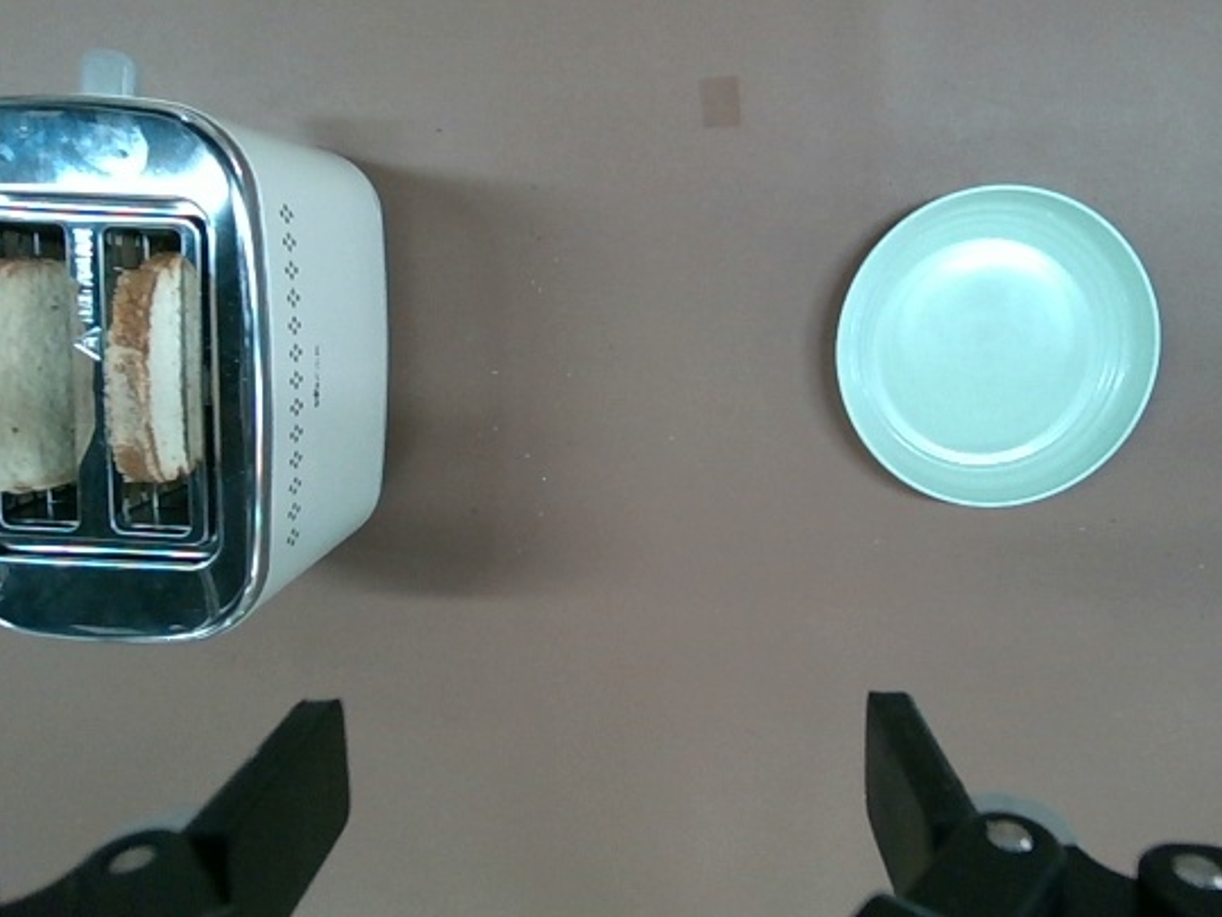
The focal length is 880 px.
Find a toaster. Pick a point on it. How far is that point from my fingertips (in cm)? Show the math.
Where the fingertips would meet: at (612, 715), depth ≈ 16.4 cm
Toaster: at (96, 182), depth ≈ 37.5 cm
Ahead = object depth − fingertip depth = 37.5 − 16.4 = 21.1 cm
Right of the fingertips ≈ -23.6 cm
Down from the fingertips ≈ -14.9 cm
Total distance = √(ahead² + right² + down²) = √(21.1² + (-23.6)² + (-14.9)²) = 35.0 cm
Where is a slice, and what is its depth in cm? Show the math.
Position in the image: (155, 329)
Edges: (150, 259), (155, 481)
Apparent size = √((155 − 150)² + (481 − 259)²) = 222 px
True size ≈ 9.4 cm
Distance = focal length × true size / apparent size = 880 × 9.4 / 222 = 37.3 cm
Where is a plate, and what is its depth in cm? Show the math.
Position in the image: (1001, 315)
Edges: (838, 346), (1159, 346)
Apparent size = 1159 − 838 = 321 px
True size ≈ 19.9 cm
Distance = focal length × true size / apparent size = 880 × 19.9 / 321 = 54.6 cm
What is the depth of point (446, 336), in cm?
56.5
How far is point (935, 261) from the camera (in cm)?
54.4
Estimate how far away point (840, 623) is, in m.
0.58
